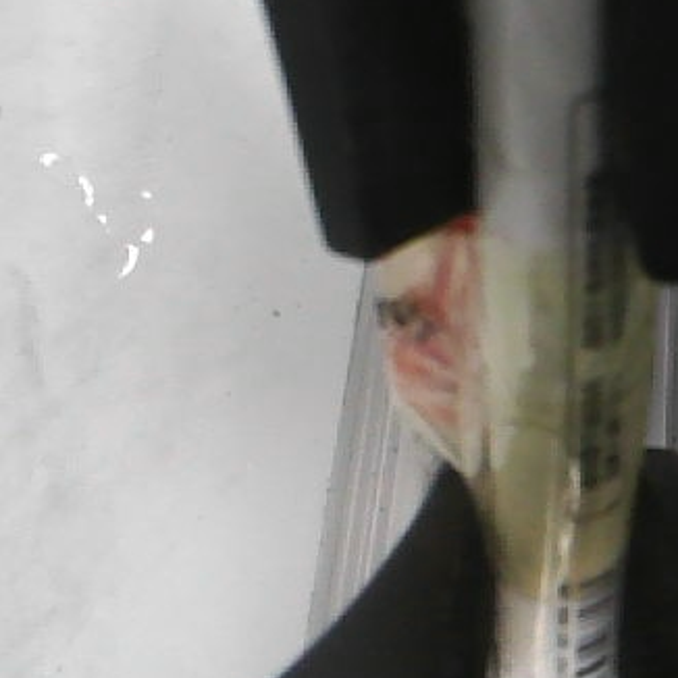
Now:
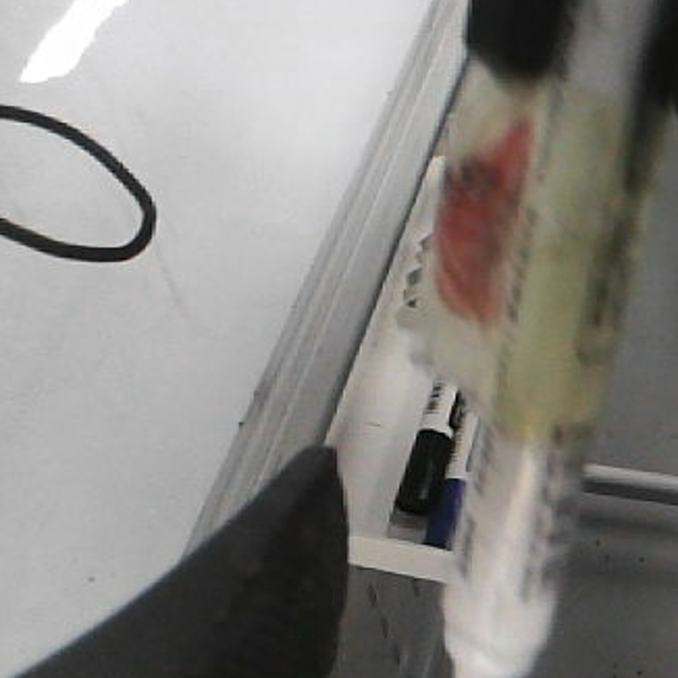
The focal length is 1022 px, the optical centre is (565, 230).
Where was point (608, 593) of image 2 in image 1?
out of view
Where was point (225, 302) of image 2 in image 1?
hidden
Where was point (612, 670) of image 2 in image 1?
out of view
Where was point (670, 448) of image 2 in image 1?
out of view
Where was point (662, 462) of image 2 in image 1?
out of view
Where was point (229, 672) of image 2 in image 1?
on the gripper
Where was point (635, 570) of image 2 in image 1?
out of view
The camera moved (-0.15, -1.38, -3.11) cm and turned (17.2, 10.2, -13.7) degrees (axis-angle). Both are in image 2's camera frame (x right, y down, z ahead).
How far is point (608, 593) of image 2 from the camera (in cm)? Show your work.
In image 1: out of view, so can't triangulate
Depth by eye ~ 109.8 cm
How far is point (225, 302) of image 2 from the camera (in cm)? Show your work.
In image 1: hidden, so can't triangulate
Depth by eye ~ 25.0 cm
